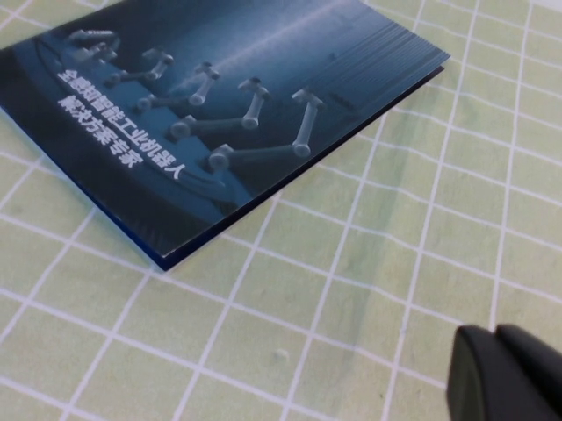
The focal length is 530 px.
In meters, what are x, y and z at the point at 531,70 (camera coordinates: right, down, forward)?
(0.210, -0.126, 0.447)

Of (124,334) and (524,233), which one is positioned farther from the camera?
(524,233)

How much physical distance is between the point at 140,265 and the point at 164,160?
0.246 ft

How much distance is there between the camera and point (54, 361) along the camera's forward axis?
26.2 cm

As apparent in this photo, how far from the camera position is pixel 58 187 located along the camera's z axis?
319 millimetres

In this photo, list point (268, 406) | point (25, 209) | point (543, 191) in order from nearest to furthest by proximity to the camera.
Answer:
point (268, 406) → point (25, 209) → point (543, 191)

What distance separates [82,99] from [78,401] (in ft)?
0.65

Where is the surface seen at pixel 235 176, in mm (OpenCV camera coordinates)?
(-28, -29, 338)

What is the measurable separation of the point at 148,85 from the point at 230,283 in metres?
0.16

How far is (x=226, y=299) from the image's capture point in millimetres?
292

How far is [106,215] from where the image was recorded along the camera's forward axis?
31.2cm

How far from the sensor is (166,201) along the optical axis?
0.32m

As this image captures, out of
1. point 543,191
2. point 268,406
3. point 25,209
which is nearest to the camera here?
point 268,406

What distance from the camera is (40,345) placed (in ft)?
0.87

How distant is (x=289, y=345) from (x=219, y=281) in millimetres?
53

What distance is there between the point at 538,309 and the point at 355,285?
110 millimetres

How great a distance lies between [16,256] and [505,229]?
29.4cm

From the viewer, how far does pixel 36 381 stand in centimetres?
25.6

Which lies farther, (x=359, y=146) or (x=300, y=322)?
(x=359, y=146)

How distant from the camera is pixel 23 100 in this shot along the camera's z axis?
349mm

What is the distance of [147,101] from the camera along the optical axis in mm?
362

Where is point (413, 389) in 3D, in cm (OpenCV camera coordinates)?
(6.9, 8.7, 27.7)
